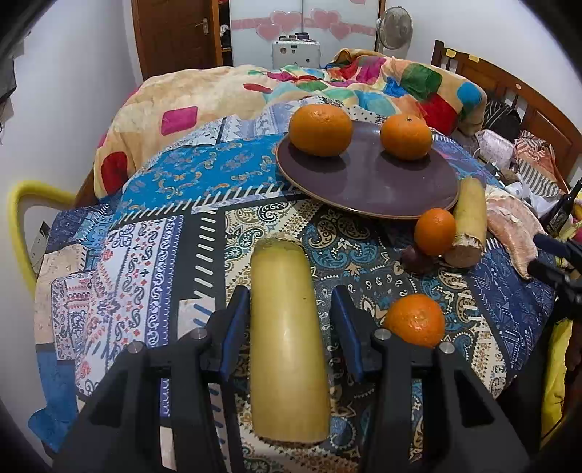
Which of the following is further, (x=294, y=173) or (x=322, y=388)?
(x=294, y=173)

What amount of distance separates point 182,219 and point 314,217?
0.114m

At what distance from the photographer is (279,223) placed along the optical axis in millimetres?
175

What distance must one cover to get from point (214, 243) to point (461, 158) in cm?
35.6

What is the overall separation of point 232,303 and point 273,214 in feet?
0.320

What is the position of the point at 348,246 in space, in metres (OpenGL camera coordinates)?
(0.041, -0.009, -0.158)

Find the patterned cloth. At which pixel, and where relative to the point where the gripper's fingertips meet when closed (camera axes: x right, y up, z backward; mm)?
(145, 236), offset (-130, 34, -37)

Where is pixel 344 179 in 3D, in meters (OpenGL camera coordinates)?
(0.050, 0.052, -0.203)

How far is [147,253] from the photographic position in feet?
0.511

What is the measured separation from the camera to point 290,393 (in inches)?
2.78

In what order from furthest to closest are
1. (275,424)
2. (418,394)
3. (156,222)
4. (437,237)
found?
(156,222) > (437,237) > (418,394) > (275,424)

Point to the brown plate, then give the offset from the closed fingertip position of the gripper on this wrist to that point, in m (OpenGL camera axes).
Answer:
(364, 189), offset (0.066, 0.076, -0.063)

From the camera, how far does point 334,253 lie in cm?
15.6

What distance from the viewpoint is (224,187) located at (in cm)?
20.3

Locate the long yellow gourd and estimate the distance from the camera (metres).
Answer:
[287,341], 0.088 metres

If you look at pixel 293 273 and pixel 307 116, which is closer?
pixel 293 273

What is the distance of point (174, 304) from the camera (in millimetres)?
130

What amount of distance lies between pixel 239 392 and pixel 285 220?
0.128 meters

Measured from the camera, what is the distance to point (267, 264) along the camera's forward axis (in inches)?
4.70

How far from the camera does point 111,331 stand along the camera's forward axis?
0.359 ft
